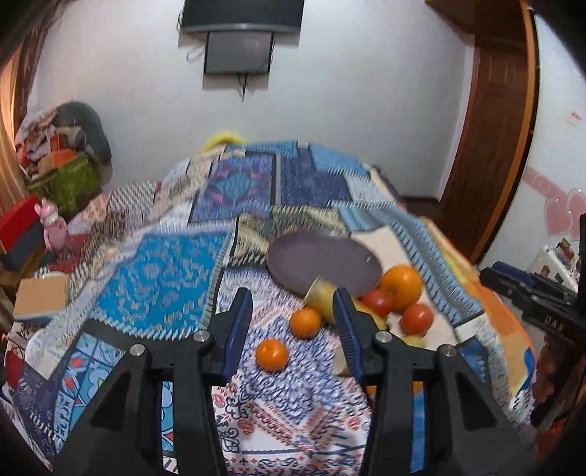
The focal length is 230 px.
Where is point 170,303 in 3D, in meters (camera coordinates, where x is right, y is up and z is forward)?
(-0.169, -0.092, 0.266)

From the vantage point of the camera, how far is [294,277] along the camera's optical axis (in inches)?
13.26

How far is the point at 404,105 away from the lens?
144.4cm

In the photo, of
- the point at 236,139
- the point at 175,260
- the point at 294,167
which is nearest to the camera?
the point at 175,260

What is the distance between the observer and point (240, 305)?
97 mm

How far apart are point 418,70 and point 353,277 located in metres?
1.917

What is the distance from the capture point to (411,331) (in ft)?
0.814

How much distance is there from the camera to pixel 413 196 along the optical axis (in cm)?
206.1

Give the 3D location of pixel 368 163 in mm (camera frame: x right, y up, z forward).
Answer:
(608, 596, 1707)

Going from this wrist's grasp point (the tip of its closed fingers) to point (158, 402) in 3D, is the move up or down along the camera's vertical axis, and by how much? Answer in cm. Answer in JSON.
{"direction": "down", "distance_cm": 2.0}

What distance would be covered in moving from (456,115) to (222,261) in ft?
8.082

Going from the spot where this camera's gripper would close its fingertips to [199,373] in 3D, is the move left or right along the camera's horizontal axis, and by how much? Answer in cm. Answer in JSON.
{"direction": "left", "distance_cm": 2.8}

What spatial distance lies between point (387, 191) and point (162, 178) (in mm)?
1411

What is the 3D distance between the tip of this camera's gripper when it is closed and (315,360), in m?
0.136

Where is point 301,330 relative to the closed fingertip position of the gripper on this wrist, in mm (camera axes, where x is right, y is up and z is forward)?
(9, -72, 110)

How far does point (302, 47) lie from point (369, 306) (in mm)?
1520

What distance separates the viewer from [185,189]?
595 millimetres

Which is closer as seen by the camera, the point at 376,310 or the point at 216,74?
the point at 376,310

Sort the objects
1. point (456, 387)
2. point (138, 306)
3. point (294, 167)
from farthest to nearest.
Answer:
point (294, 167)
point (138, 306)
point (456, 387)

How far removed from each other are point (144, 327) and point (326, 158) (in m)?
0.701

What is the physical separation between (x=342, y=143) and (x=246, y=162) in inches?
45.52

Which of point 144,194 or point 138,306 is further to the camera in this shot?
point 144,194

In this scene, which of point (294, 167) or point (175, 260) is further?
point (294, 167)

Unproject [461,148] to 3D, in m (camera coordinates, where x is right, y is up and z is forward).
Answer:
(1.655, 0.865, 1.647)

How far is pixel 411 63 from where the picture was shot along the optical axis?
1207 mm

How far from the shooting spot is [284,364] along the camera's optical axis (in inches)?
8.07

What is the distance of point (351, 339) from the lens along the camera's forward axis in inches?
2.97
